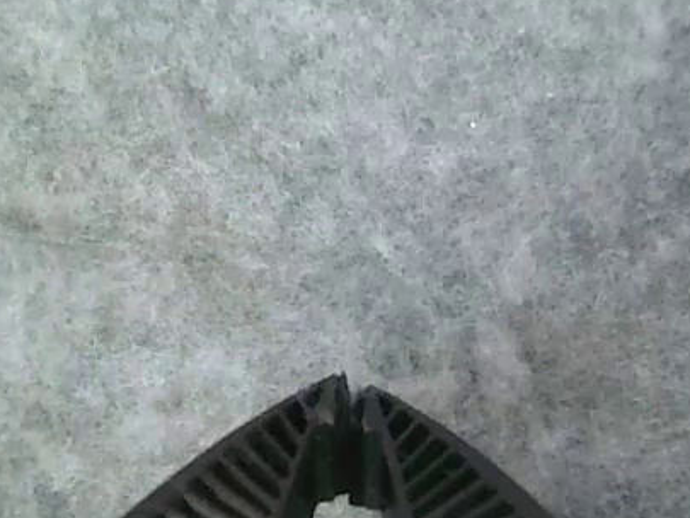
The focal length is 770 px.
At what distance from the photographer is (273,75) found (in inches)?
5.79

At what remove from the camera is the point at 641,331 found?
0.127 m

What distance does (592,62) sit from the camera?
0.135 metres

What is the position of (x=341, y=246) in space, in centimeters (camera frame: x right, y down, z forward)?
(-0.1, -0.2, 13.9)

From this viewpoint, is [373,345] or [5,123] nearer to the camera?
[373,345]

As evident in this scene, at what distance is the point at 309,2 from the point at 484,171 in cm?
4.7

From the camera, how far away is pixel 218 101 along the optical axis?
14.8 centimetres

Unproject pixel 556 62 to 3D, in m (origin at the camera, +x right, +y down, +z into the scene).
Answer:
(0.038, -0.035, 0.137)

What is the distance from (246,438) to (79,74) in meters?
0.084

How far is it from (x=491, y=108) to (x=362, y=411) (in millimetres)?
59

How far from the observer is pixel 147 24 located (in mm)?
153

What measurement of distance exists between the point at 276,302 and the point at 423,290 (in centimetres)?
2.7

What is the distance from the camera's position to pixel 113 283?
14.7 cm

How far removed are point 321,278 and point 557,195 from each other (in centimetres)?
4.5

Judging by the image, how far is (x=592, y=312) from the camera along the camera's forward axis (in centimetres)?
12.9

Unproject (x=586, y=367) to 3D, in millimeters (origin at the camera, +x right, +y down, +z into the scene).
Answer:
(41, 18, 128)

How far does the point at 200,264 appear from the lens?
14.4 cm

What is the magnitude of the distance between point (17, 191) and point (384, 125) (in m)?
0.071

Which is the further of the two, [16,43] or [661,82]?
[16,43]

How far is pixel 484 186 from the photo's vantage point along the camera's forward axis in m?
0.136

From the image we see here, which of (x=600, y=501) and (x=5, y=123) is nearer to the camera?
(x=600, y=501)
